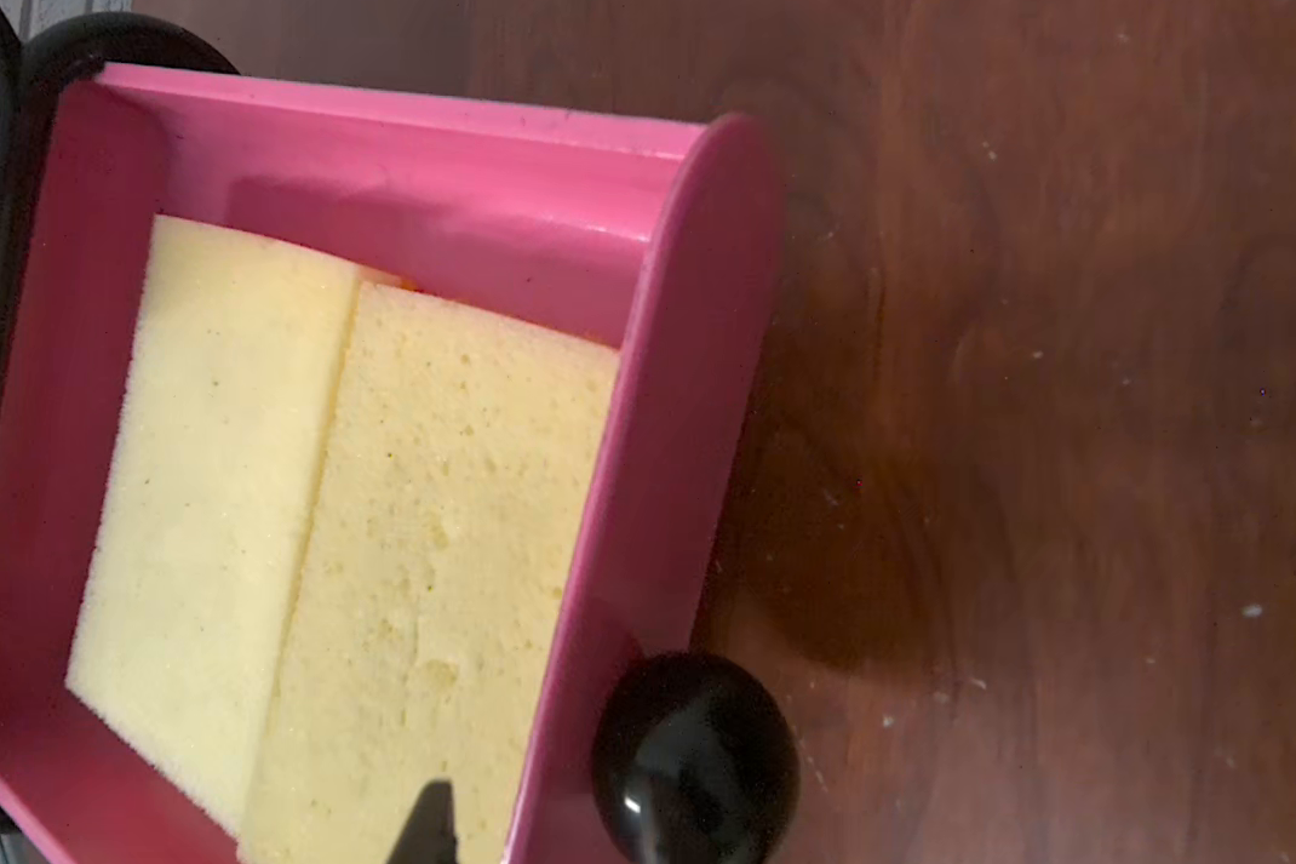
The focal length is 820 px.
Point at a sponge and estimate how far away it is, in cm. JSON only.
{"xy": [247, 303], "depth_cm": 18.2}
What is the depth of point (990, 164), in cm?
13.3
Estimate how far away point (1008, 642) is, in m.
0.123
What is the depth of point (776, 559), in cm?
15.5
